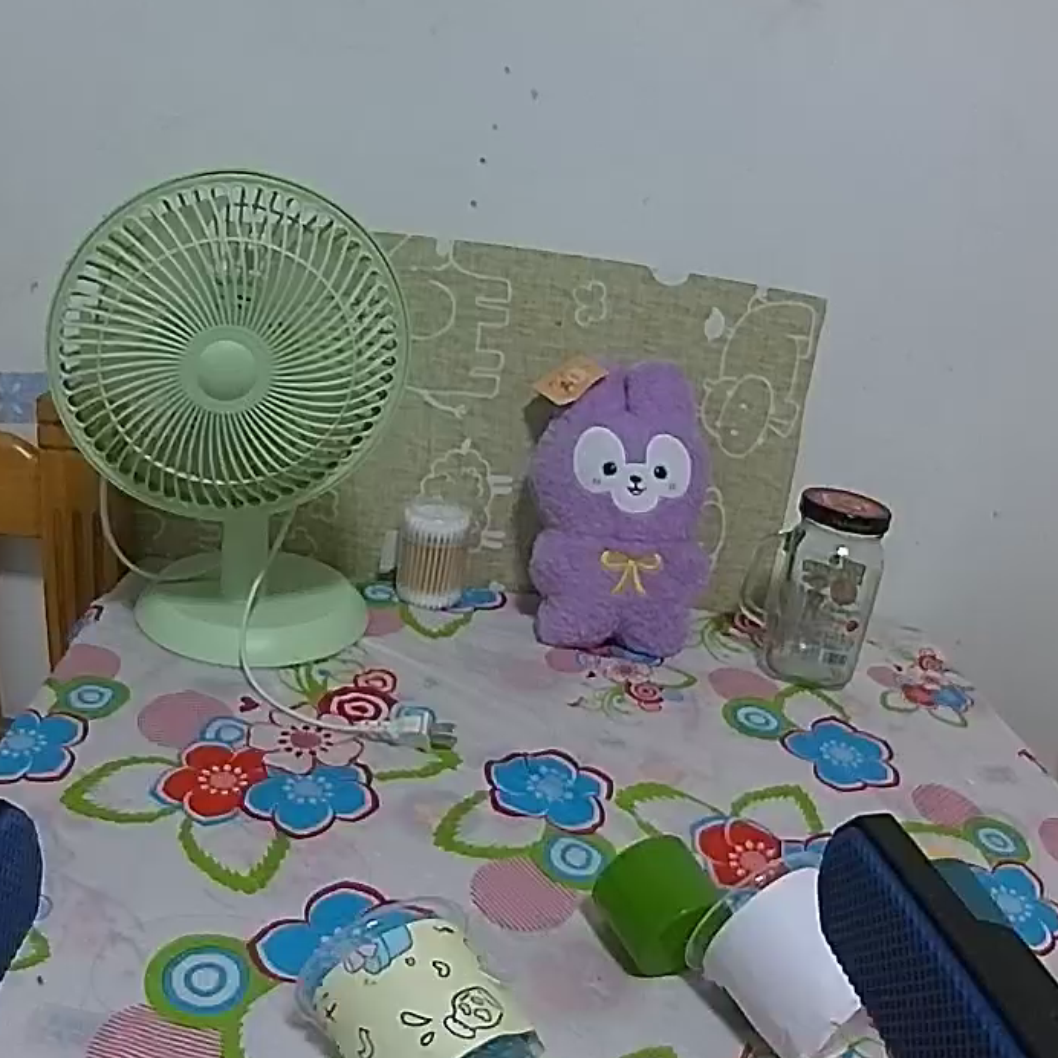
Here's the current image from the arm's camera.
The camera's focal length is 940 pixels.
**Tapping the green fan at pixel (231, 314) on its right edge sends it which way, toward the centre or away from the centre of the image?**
Away from the centre.

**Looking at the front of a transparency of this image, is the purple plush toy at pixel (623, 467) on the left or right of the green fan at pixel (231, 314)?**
Right.

